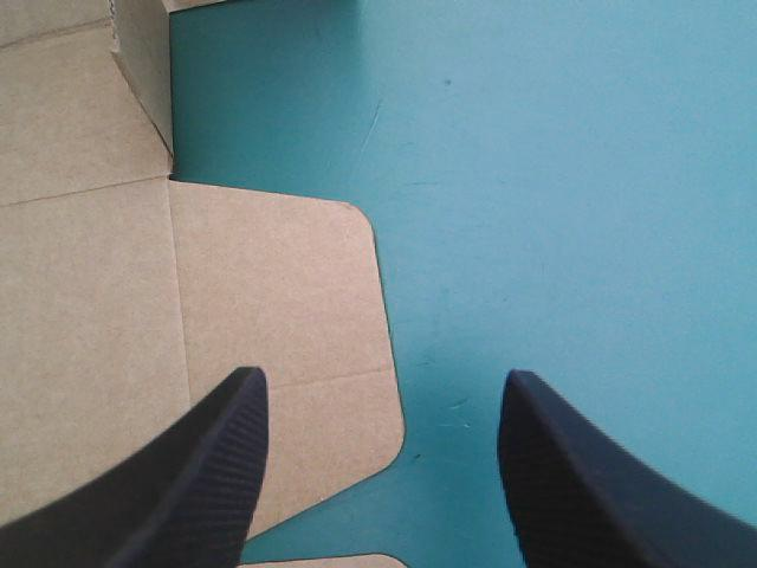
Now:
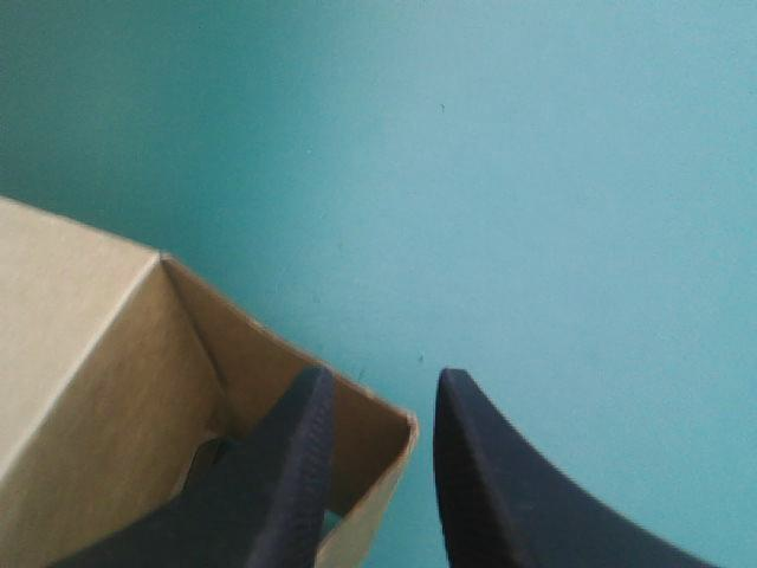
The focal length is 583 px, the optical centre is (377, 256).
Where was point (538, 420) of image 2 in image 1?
[603, 144]
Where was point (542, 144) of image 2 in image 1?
out of view
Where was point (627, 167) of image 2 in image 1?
out of view
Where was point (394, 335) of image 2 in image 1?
[413, 67]
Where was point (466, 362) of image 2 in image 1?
[506, 88]
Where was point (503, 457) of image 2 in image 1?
on the gripper
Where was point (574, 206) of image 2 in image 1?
out of view
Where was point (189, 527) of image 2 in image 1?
on the gripper
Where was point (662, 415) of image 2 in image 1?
out of view
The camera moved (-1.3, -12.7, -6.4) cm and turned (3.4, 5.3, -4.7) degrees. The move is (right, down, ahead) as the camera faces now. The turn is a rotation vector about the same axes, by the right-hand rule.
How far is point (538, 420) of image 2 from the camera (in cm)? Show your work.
Match in image 1: (603, 144)
Lens distortion: small
Corrected for the turn = (603, 144) rotated by (-3.4, -5.3, 4.7) degrees = (548, 198)
Disparity in y = 198 - 420 = -222 px
Pixels from centre = 198 - 256 = -58 px
Depth = (focal length * move down - pixels from centre * move ahead) / disparity = (583 * (-12.7) - (-58) * (-6.4)) / (-222) = (-7404.1 - 371.2) / (-222) = -7775.3 / (-222) = 35.0 cm
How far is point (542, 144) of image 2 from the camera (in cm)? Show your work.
Match in image 1: out of view, so can't triangulate
Estimated depth: about 40.5 cm
